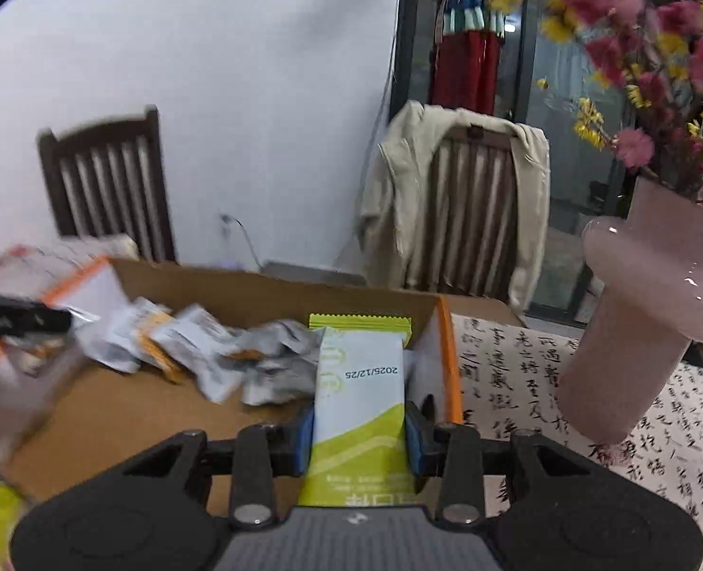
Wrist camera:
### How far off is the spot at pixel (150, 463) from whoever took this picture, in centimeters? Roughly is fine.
I'd say 7 centimeters.

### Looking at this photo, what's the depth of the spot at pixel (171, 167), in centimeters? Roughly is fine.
Depth: 99 centimeters.

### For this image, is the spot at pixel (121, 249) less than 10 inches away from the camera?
no

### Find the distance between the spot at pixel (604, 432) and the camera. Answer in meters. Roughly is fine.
Roughly 0.20 meters from the viewpoint.

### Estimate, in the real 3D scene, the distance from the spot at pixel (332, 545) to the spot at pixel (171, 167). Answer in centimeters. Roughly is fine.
I get 119 centimeters.

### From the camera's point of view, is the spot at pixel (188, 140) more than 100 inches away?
no

